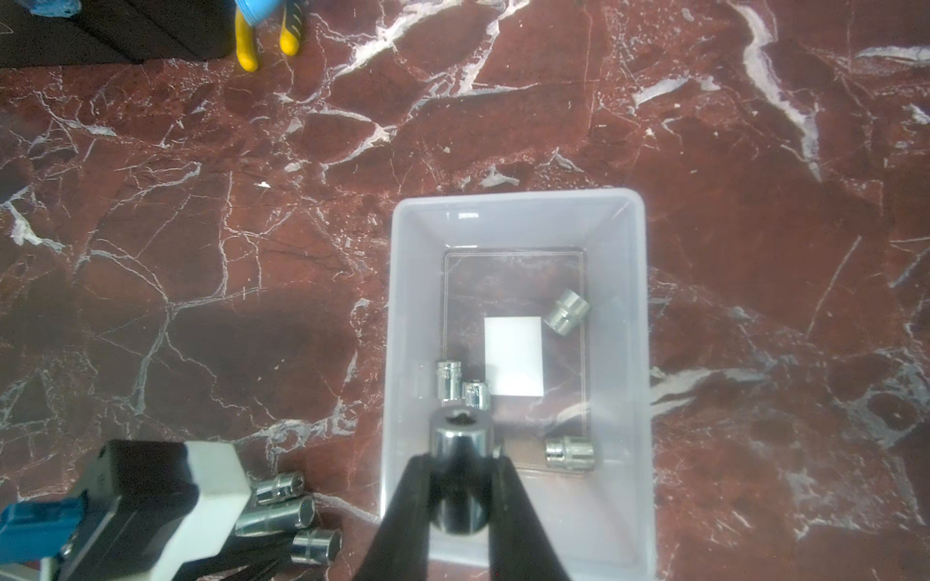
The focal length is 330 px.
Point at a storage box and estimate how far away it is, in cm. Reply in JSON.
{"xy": [569, 235], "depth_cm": 18.5}
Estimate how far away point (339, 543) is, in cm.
21.1
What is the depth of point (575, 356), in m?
0.20
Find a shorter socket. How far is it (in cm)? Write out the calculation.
Position in the image: (569, 452)
Edge pixels: (545, 453), (594, 453)
Size in the image = 594 - 545 = 49 px
Real size ≈ 2.7 cm
Depth = focal length × real size / size in the image = 330 × 2.7 / 49 = 18.2 cm
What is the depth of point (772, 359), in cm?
18.3
